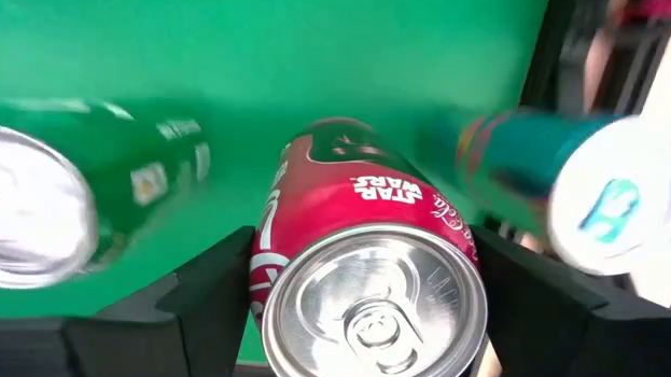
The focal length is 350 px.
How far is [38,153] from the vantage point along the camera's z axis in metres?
0.105

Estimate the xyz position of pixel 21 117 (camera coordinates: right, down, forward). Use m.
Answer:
(-0.099, -0.022, 0.108)

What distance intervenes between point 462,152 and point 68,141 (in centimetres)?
16.0

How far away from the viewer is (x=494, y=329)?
0.089m

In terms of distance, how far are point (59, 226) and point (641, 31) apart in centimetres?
29.7

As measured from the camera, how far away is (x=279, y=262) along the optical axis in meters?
0.084

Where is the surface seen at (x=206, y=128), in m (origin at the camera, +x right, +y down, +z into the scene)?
(-0.083, -0.039, 0.225)

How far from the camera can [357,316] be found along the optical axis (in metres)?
0.085

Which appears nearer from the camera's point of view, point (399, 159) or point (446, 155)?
point (399, 159)

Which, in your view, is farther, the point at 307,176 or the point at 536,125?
the point at 536,125

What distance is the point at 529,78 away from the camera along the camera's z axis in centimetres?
22.8

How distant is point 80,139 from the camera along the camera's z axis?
4.45 inches

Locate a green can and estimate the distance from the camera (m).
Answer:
(57, 209), 0.108 m

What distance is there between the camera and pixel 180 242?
0.799 ft

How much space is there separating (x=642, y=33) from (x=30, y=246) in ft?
1.011

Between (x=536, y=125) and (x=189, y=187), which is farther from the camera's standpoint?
(x=189, y=187)

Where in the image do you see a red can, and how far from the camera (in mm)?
(364, 278), 84 mm

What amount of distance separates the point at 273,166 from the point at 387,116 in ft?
0.271

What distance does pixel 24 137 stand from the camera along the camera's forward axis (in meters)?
0.103
